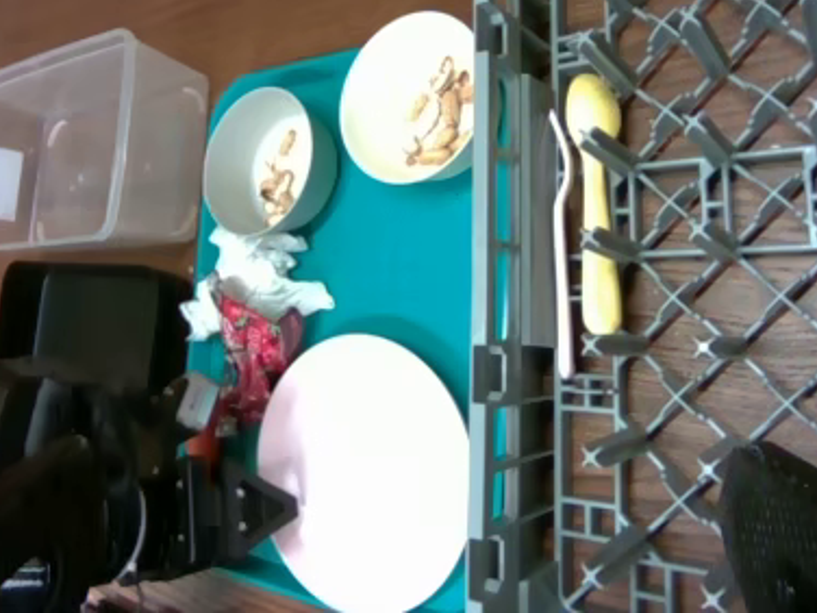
Fingertips: closer than 600 mm to the teal tray located at (392, 266)?
Answer: yes
